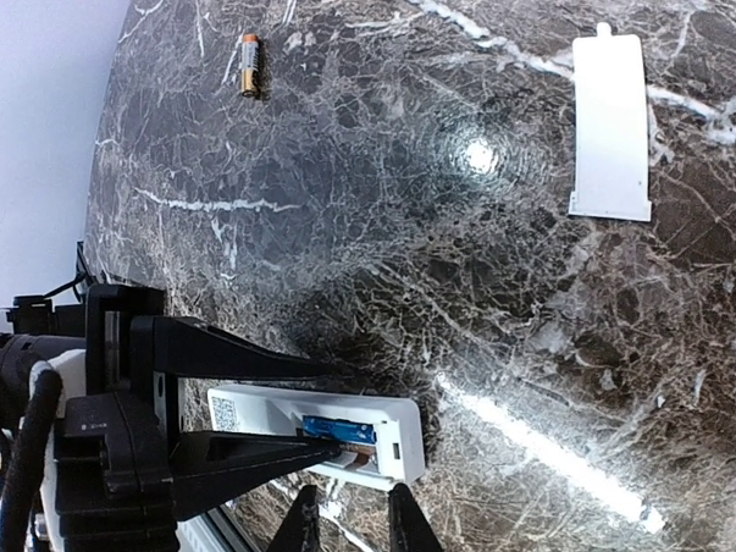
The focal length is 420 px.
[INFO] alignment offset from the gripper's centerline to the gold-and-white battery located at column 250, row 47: 64 millimetres left, then 126 millimetres up
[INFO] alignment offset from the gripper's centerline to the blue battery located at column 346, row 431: 3 millimetres left, then 40 millimetres down
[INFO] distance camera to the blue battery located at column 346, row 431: 169 millimetres
